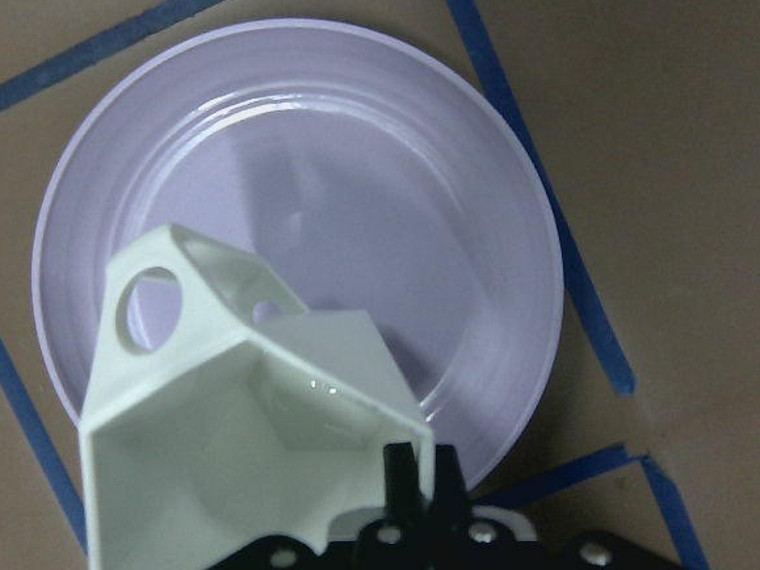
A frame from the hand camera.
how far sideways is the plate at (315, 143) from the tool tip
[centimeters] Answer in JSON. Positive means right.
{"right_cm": -3.8}
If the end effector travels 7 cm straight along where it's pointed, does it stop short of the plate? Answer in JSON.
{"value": true}
